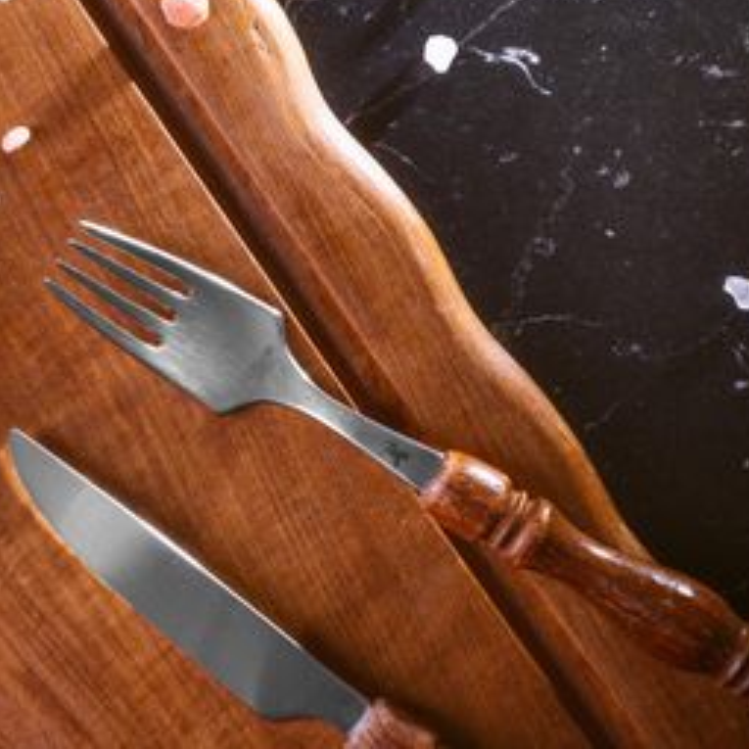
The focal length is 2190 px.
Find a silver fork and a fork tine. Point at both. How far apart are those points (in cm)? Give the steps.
Silver fork: pixel (221, 345), depth ≈ 52.5 cm
Fork tine: pixel (151, 254), depth ≈ 52.5 cm
Offset across the image ≈ 2.8 cm
Depth offset = 52.5 - 52.5 = 0.0 cm
Distance = √(offset across the image² + depth offset²) = √(2.8² + 0.0²) = 2.8 cm
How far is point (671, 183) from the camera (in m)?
0.569
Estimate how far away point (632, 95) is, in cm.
56.8
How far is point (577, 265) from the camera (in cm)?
57.1
